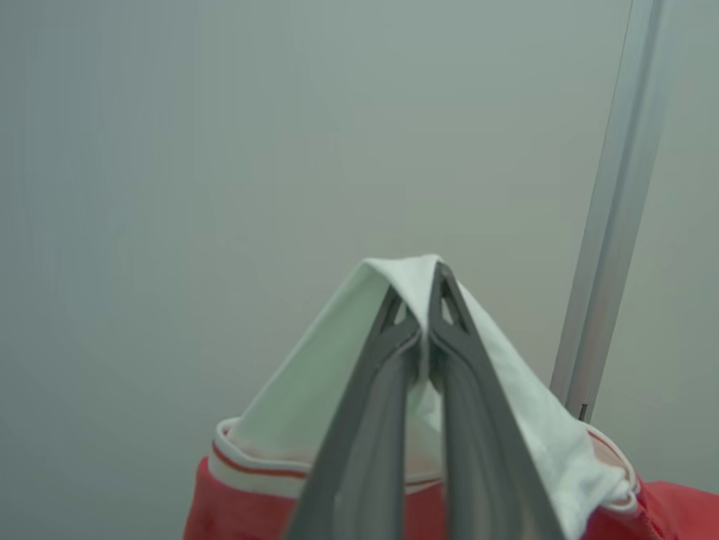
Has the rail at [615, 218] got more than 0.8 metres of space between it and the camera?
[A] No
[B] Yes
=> [A]
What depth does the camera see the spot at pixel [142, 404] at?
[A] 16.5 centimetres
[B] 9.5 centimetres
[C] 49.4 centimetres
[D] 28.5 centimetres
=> [C]
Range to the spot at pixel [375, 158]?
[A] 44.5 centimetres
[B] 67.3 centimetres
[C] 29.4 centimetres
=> [A]
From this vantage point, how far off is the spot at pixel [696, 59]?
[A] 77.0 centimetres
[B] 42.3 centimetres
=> [B]
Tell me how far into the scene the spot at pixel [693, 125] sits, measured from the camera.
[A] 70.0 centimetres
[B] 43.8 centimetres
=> [B]
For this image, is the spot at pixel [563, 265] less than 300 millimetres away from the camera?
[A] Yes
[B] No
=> [B]
